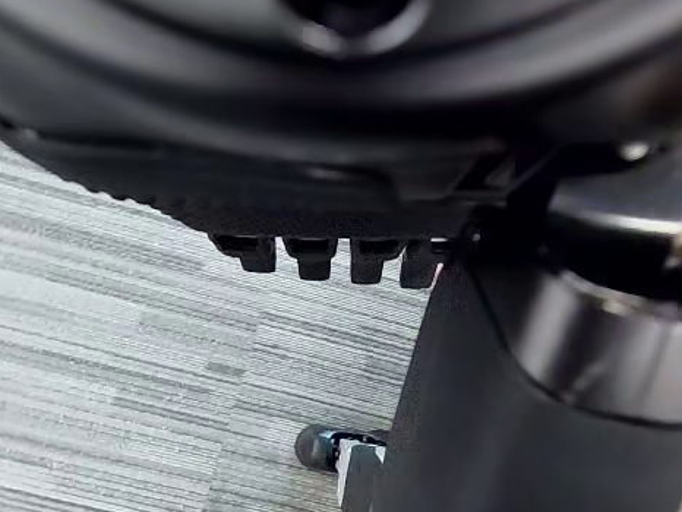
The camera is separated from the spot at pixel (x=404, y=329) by 59.1 centimeters.
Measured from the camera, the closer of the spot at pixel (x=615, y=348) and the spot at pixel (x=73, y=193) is the spot at pixel (x=615, y=348).
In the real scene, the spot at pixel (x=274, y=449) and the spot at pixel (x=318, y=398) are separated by 8.3 centimeters, point to point.
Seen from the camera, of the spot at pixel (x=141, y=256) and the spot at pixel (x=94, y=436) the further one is the spot at pixel (x=141, y=256).
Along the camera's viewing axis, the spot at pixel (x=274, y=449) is 51.7 centimeters out.
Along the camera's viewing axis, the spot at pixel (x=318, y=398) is 54.5 centimeters out.
